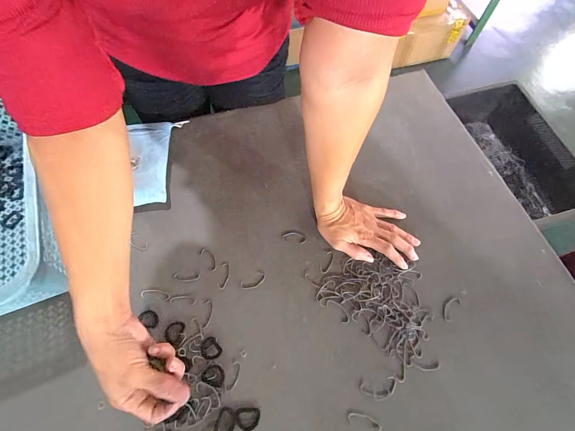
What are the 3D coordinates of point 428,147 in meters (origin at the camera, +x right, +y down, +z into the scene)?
(0.255, -0.122, 0.535)

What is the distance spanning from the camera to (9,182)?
1.624 feet

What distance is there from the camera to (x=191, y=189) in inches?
19.60

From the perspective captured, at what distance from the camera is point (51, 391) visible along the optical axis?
365 millimetres

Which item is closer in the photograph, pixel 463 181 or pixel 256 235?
pixel 256 235

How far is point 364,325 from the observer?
404mm

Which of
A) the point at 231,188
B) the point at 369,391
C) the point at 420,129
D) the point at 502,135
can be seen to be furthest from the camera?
the point at 502,135

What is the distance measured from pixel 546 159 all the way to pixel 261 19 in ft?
2.234

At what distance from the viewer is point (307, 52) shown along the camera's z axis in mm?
247

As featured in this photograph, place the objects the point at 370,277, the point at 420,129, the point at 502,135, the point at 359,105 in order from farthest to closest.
the point at 502,135, the point at 420,129, the point at 370,277, the point at 359,105

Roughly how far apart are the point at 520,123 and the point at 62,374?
0.975m

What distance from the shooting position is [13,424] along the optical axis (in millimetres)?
348

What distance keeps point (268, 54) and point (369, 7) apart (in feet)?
0.965

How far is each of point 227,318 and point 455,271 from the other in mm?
336

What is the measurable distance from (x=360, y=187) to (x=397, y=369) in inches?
11.13

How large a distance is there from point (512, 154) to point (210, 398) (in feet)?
2.636

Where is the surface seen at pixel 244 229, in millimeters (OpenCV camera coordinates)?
(-69, 23, 463)

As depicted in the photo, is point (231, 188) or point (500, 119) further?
point (500, 119)

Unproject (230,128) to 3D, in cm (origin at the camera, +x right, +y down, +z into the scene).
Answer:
(-11.1, -16.6, 56.0)

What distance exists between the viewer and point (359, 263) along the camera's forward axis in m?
0.436

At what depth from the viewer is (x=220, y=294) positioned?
0.419m

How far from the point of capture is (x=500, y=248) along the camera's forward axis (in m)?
0.455

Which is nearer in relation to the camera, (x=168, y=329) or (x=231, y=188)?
(x=168, y=329)
